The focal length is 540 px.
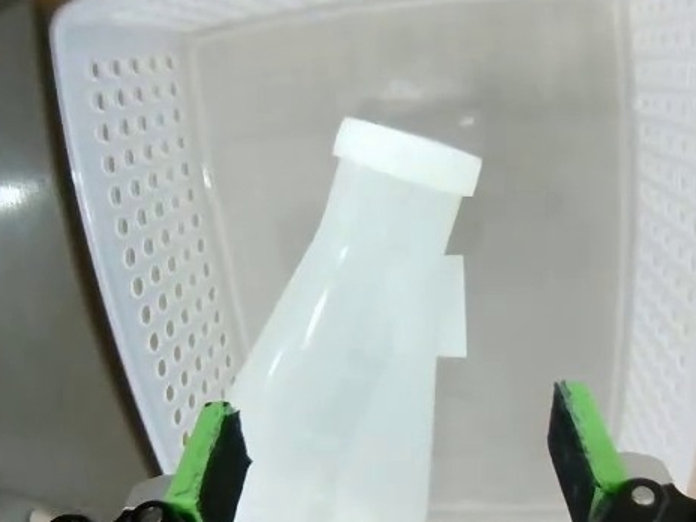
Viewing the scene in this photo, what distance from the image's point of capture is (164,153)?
0.219 meters

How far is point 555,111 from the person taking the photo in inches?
7.99

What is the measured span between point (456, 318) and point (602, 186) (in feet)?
0.287

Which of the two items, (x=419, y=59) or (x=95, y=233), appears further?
(x=419, y=59)

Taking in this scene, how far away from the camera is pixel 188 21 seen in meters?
0.205

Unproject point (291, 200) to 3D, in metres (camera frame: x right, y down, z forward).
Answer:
(-0.025, -0.027, 0.241)

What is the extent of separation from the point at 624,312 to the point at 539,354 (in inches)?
1.76

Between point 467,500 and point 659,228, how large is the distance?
183 mm

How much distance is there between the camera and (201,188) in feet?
0.804

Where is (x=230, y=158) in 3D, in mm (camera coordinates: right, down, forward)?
(-54, -47, 241)

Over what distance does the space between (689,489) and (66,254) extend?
375mm

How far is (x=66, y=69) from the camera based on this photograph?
6.49 inches

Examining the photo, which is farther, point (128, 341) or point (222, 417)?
point (128, 341)

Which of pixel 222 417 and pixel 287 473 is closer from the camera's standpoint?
pixel 222 417

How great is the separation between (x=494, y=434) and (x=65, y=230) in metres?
0.251

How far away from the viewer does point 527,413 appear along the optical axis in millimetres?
251

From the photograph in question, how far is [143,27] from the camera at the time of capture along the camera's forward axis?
0.644 feet

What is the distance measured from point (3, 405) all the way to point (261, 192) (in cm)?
27.5

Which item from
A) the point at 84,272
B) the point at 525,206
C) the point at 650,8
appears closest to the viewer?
the point at 650,8

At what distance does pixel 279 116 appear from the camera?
23.0 centimetres

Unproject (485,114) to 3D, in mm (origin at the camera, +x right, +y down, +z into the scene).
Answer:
(55, -60, 210)

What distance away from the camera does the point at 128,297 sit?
0.199 meters

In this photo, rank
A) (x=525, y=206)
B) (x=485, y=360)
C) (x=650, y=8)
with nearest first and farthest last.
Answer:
1. (x=650, y=8)
2. (x=525, y=206)
3. (x=485, y=360)
